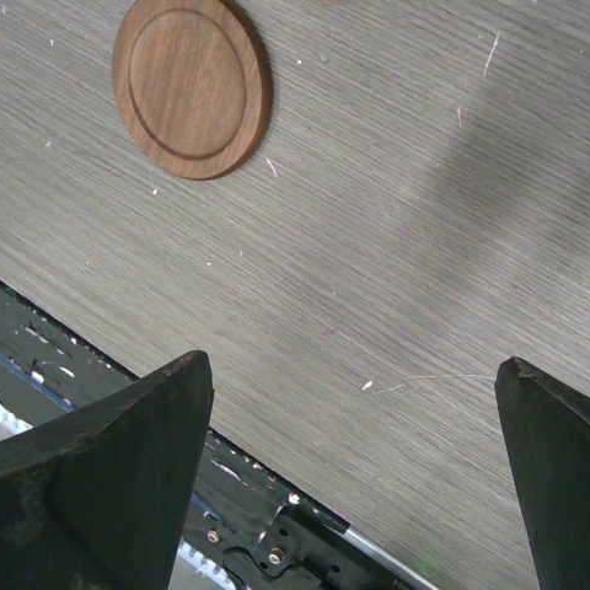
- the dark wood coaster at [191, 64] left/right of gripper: Left
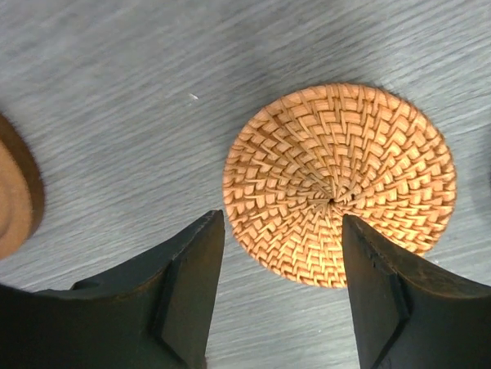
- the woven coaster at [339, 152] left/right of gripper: Right
